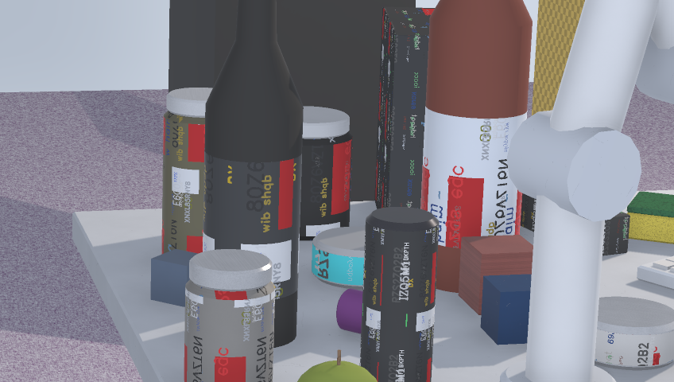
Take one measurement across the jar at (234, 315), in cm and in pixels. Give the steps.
Physical size ≈ 6.3 cm
Endpoints: (185, 315), (273, 316)
Size in pixels = √((273 - 185)² + (316 - 315)²) = 88 px
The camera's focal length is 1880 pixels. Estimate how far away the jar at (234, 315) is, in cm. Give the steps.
Distance from the camera = focal length · physical size / size in pixels = 1880 · 6.3 / 88 = 134.6 cm
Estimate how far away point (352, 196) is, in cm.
354.0
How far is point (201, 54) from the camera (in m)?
3.513
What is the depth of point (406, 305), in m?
1.346
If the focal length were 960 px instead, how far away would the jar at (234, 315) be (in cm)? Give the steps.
Distance from the camera = focal length · physical size / size in pixels = 960 · 6.3 / 88 = 68.7 cm
